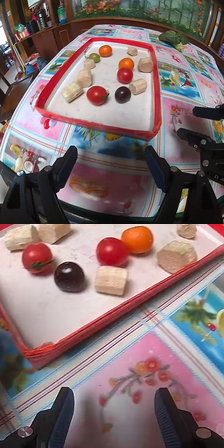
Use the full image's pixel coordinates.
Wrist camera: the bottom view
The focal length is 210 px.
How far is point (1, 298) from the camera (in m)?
0.177
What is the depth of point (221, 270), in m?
0.224
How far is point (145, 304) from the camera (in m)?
0.189
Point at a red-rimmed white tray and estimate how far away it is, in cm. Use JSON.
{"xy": [175, 274], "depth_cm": 16.7}
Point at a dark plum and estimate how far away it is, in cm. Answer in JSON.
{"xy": [70, 276], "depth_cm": 16.7}
